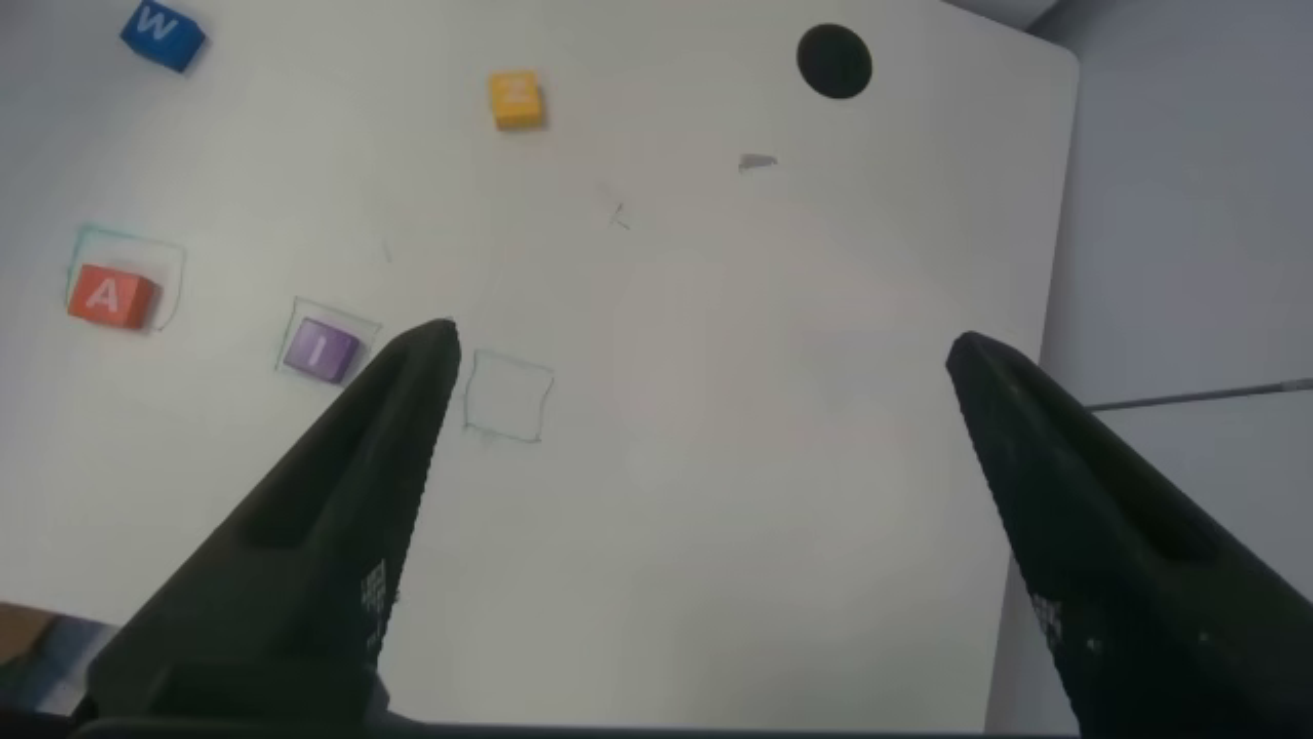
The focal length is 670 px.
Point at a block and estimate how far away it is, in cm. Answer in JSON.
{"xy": [111, 290], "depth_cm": 36.7}
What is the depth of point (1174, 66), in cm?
44.5
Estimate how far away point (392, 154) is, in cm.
42.0
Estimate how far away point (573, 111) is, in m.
0.446
